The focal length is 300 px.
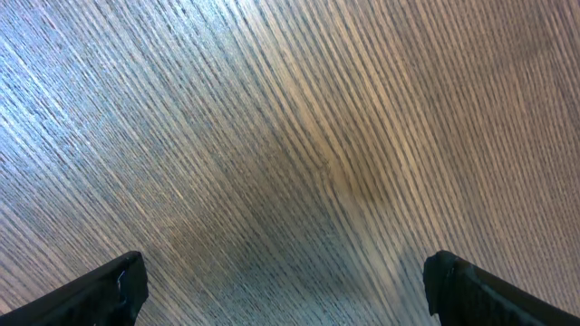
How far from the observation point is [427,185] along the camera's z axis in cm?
11.5

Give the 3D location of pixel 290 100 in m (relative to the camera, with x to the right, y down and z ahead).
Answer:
(0.000, -0.022, 0.103)

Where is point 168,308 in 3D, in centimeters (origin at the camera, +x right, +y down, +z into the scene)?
(-4.8, 5.7, 11.4)

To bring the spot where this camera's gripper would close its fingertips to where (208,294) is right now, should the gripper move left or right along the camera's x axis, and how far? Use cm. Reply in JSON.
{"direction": "left", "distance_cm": 3.1}

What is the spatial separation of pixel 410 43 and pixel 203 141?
0.263ft

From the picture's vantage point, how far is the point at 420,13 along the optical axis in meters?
0.101

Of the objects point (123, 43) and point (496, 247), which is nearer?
point (123, 43)

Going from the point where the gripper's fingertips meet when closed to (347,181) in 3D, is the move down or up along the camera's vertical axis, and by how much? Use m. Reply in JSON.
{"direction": "up", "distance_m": 0.027}

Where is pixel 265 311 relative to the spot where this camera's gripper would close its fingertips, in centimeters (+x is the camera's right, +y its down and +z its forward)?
(-0.9, 2.6, 2.4)

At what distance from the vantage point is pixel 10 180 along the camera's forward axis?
0.324 ft

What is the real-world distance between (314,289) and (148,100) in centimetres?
9.5

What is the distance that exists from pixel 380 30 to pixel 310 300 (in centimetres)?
10.6

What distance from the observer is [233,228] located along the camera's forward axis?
4.34 inches

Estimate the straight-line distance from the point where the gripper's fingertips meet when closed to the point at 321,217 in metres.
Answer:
0.025

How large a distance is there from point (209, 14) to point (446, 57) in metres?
0.083

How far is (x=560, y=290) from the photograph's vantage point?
0.133 meters

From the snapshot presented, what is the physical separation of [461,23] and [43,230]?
0.166m

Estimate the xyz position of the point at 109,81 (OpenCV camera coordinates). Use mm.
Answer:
(-60, -27, 96)

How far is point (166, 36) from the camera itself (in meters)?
0.095

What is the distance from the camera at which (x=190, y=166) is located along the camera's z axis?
0.104 metres

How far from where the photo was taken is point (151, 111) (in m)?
0.099

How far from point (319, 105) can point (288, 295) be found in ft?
0.250

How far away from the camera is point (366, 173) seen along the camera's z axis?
111mm

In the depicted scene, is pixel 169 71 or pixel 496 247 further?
pixel 496 247
